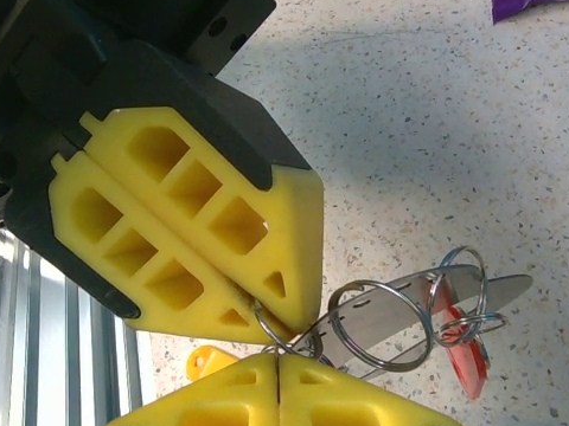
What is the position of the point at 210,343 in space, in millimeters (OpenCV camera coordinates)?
(-42, 74, 263)

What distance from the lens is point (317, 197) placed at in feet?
0.366

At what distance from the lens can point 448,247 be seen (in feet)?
0.827

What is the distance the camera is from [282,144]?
0.381 ft

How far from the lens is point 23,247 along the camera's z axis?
33.2 centimetres

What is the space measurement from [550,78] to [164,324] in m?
0.280

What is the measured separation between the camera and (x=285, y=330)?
105 mm

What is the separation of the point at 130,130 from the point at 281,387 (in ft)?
0.186

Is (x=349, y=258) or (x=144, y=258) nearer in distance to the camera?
(x=144, y=258)

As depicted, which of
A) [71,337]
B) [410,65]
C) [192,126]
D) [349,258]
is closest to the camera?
[192,126]

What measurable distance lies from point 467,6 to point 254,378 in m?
0.329

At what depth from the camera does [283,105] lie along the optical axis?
32.9 centimetres

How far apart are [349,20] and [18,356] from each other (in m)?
0.329

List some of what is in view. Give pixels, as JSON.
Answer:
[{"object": "keys", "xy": [497, 290]}]

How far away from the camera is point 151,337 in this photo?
0.274 metres

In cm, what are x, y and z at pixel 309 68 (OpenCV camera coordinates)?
(1.8, -10.6, 33.9)

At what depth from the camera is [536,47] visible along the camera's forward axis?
295 mm

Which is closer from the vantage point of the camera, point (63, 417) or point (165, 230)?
point (165, 230)
